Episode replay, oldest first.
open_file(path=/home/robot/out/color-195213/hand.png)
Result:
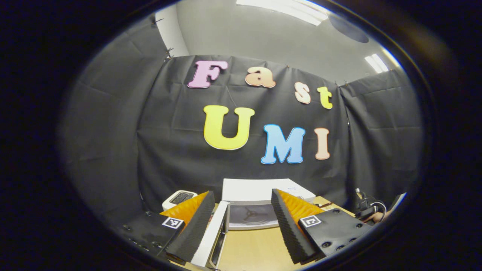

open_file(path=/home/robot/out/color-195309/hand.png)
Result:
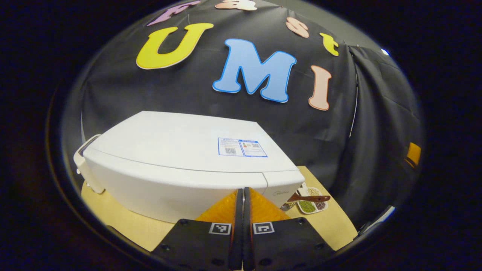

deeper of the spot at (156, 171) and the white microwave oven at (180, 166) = white microwave oven at (180, 166)
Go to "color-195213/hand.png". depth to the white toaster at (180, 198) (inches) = 19.6
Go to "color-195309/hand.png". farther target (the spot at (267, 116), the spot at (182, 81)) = spot at (267, 116)
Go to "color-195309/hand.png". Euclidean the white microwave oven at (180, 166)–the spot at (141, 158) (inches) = 2.7
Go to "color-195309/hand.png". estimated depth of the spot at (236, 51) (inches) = 15.4
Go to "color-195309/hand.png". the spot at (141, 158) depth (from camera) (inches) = 5.2
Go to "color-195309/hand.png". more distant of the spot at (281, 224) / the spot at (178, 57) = spot at (178, 57)
